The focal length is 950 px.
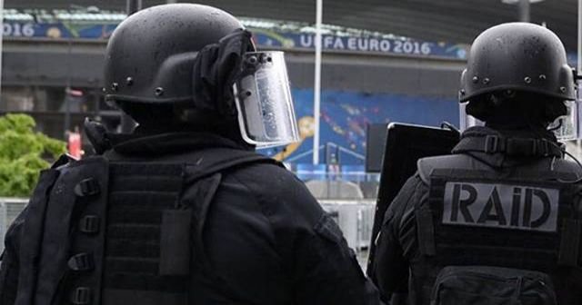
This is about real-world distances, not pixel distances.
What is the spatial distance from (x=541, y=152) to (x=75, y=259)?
1.74 meters

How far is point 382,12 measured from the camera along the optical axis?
119 feet

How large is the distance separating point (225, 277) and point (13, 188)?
11.7 metres

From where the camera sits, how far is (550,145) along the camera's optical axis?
316cm

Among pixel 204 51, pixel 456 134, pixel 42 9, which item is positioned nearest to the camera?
pixel 204 51

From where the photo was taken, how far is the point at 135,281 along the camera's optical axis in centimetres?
193

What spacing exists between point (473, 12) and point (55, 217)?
115ft

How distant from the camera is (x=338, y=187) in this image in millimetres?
21812

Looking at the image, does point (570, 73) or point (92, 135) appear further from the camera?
point (570, 73)

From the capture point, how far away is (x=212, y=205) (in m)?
1.91

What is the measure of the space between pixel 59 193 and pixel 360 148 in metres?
38.1

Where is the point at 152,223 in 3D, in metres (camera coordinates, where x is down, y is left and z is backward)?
(0.15, 0.28, -1.95)

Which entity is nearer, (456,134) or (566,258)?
(566,258)

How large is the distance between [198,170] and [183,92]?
0.19m

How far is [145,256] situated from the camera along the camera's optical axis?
6.36 ft

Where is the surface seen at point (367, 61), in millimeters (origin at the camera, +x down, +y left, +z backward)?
(-3947, -3319, -41125)

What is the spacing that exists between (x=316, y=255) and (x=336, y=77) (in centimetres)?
3883

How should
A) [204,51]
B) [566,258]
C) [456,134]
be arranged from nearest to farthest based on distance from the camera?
[204,51], [566,258], [456,134]

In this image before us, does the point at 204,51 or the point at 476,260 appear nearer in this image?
the point at 204,51

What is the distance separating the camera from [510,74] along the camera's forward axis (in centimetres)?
323

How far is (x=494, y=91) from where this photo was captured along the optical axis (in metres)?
3.25

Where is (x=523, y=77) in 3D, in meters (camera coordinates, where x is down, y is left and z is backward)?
(-0.25, -0.78, -3.22)

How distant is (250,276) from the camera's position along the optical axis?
1883 mm
